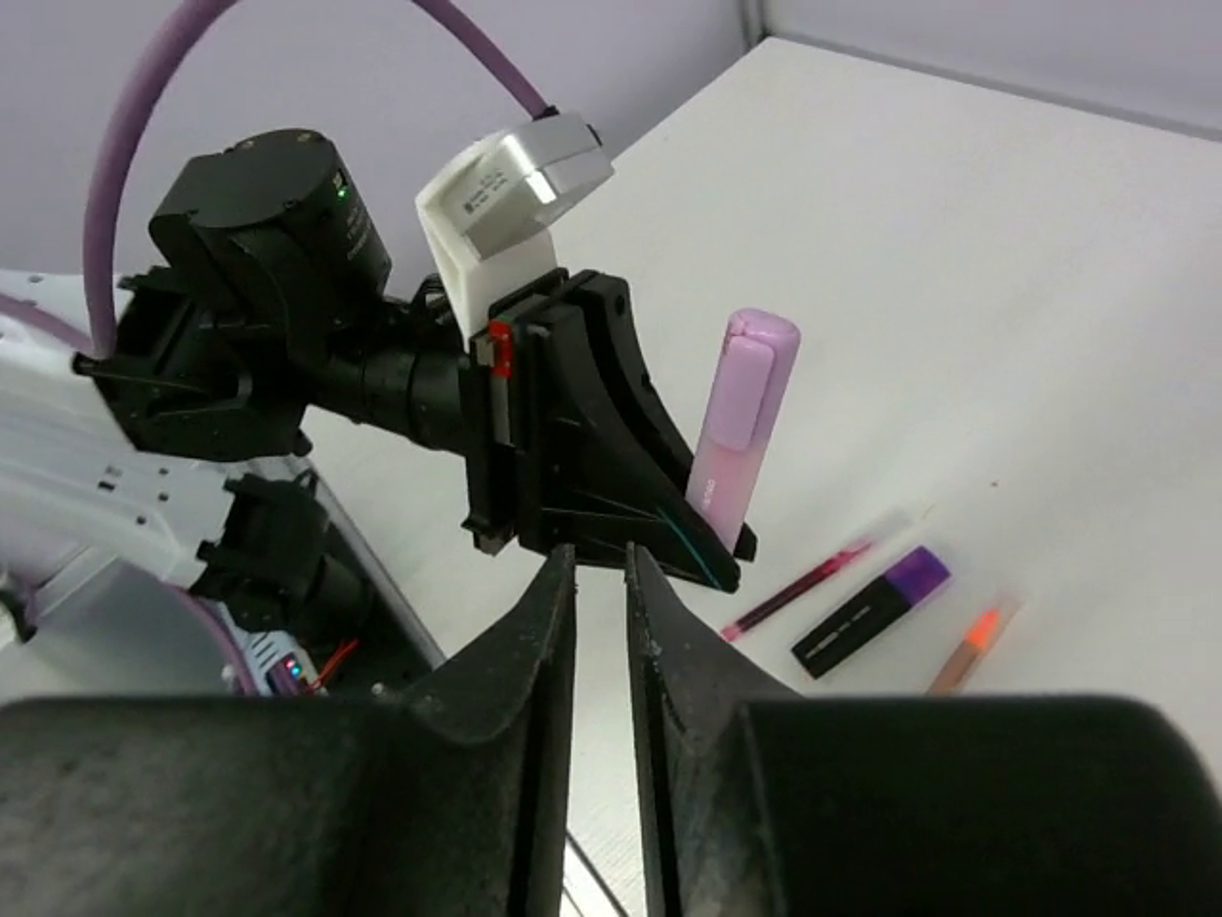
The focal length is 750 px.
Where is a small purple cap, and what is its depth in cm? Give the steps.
Position in the image: (919, 574)
Edge pixels: (898, 591), (938, 558)
Size in pixels = sqrt((938 - 898)**2 + (591 - 558)**2) = 52 px
True size ~ 3.2 cm
Depth = focal length * true size / size in pixels = 750 * 3.2 / 52 = 46.2 cm
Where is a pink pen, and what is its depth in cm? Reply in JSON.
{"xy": [760, 342], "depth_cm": 23.2}
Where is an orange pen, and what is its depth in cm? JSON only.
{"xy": [986, 629], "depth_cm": 42.6}
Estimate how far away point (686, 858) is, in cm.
5.9
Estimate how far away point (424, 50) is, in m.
0.70
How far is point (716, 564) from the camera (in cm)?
28.4
